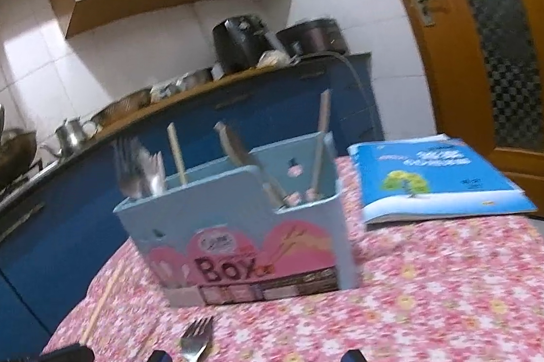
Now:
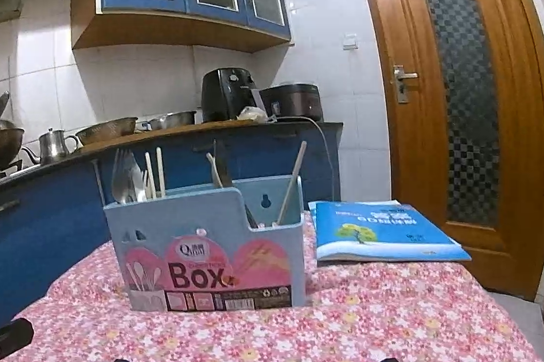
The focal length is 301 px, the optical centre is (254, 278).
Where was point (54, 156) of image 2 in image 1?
[76, 145]
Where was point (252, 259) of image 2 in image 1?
[287, 244]
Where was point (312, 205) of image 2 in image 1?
[353, 149]
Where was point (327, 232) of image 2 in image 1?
[373, 185]
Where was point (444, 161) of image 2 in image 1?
[484, 84]
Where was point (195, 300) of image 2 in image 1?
[232, 292]
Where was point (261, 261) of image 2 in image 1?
[297, 244]
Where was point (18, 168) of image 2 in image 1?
[39, 168]
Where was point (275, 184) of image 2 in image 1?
[301, 146]
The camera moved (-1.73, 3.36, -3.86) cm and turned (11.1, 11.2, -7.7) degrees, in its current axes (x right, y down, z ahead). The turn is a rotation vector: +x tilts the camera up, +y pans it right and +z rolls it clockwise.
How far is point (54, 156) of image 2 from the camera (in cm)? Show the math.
Same point in image 1: (76, 145)
Lens distortion: too large to triangulate
Depth by eye ≈ 81.8 cm
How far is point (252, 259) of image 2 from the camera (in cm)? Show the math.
Same point in image 1: (287, 244)
Lens distortion: small
Without the rotation = (287, 244) rotated by (-11.1, -11.2, 7.7) degrees = (228, 303)
Parallax in y = 303 − 259 = 44 px
Pixels from centre = 303 − 278 = 25 px
Depth = (focal length × move down − pixels from centre × move ahead) ÷ parallax = (301 × 3.36 − 25 × (-3.86)) ÷ 44 = (1011.36 − (-96.5)) ÷ 44 = 1107.86 ÷ 44 = 25.2 cm
